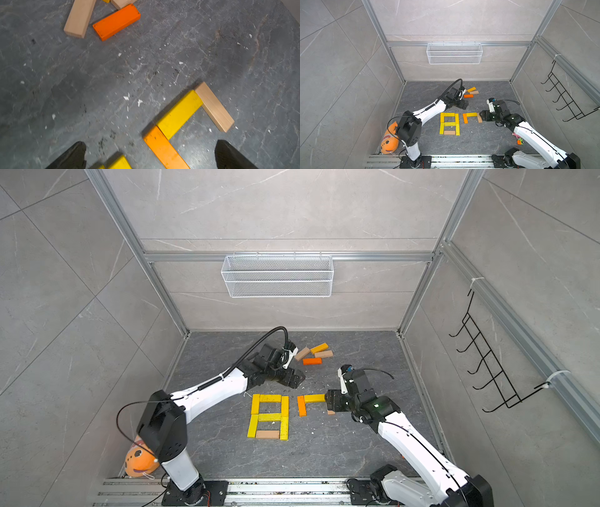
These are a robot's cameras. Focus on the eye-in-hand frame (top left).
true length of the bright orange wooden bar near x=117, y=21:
9.0 centimetres
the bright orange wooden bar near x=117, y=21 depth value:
26.0 centimetres
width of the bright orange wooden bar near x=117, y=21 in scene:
3.4 centimetres
